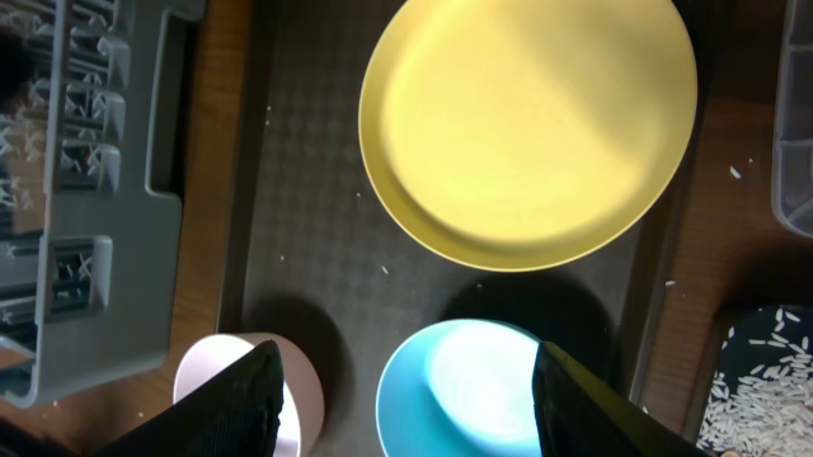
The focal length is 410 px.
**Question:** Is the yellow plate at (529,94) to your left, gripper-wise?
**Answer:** no

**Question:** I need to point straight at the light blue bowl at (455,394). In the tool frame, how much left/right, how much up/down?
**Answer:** Move the gripper 0.034m right and 0.139m down.

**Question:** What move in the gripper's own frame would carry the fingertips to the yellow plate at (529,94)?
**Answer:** Move 0.074m right, 0.041m up and 0.182m forward.

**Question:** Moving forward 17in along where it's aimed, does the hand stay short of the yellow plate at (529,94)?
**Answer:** no

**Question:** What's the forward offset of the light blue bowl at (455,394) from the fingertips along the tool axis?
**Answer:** About 0.127m, forward only.

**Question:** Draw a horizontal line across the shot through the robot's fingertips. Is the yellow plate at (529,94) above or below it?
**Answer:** In the shot, the yellow plate at (529,94) is above the robot's fingertips.

